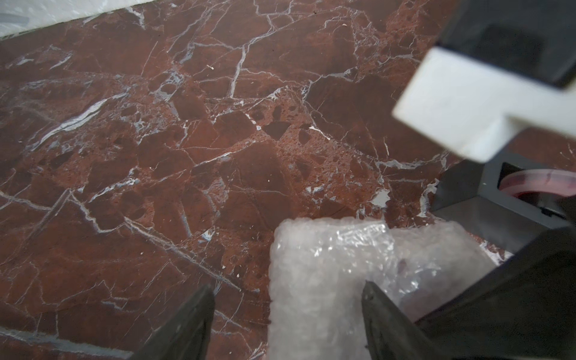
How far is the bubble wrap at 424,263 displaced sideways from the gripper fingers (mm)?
Maybe 68 mm to the right.
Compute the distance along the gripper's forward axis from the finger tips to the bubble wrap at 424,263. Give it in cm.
Around 0.8 cm forward.
